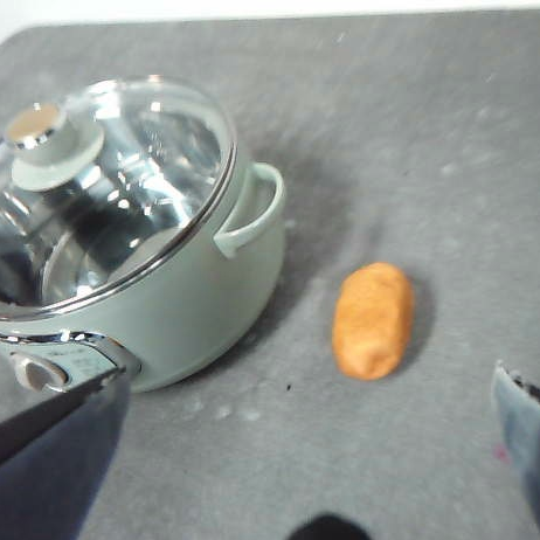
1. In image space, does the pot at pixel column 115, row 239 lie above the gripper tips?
yes
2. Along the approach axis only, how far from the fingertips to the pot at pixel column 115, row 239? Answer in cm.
36.0 cm
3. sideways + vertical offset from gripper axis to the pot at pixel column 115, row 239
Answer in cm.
19.4 cm to the left and 7.2 cm down
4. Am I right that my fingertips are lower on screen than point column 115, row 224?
yes
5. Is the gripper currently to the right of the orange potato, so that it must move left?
no
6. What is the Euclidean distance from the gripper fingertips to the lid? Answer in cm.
40.3 cm
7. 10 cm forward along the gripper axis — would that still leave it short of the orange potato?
yes
